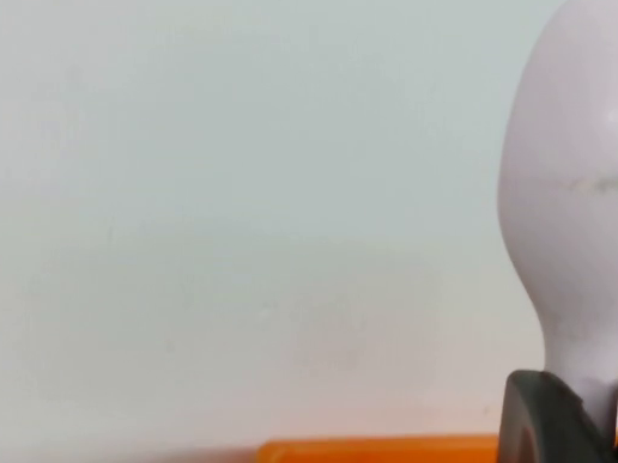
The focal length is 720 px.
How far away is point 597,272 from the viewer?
11.7 cm

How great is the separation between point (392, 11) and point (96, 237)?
0.120 meters

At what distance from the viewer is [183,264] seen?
24.5 cm

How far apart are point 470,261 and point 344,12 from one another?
10.7 centimetres

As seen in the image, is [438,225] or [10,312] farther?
[438,225]

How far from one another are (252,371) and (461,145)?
0.372 ft

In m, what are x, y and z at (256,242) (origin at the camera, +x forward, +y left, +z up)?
(0.250, 0.018, -0.004)

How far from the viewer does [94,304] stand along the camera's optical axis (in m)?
0.240

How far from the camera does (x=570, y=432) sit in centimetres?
8.9

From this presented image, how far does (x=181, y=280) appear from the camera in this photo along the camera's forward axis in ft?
0.809

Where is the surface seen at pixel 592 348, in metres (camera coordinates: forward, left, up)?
(0.119, -0.046, -0.019)

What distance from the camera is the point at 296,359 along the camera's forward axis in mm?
275

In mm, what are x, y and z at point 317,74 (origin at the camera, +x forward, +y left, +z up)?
(236, -3, 51)

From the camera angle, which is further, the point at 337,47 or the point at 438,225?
the point at 438,225

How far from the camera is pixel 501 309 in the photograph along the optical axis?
29.4 cm

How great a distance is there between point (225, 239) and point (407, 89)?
80 millimetres

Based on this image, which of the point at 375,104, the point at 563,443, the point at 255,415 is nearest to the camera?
the point at 563,443

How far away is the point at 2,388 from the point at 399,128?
0.160m

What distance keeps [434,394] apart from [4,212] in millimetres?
182

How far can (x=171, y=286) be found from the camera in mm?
247

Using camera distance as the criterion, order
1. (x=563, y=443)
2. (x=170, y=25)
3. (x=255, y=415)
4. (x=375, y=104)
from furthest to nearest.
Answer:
1. (x=255, y=415)
2. (x=375, y=104)
3. (x=170, y=25)
4. (x=563, y=443)

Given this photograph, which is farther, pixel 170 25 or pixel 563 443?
pixel 170 25

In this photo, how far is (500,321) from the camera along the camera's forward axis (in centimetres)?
29.6
